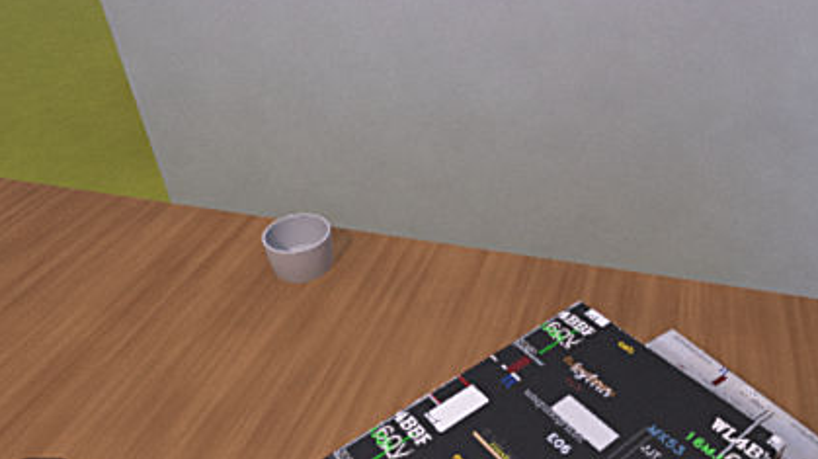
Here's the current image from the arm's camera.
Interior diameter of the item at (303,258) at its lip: 3.5 centimetres
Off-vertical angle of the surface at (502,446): 90 deg
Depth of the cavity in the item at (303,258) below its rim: 2.0 centimetres
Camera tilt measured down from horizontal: 35 deg
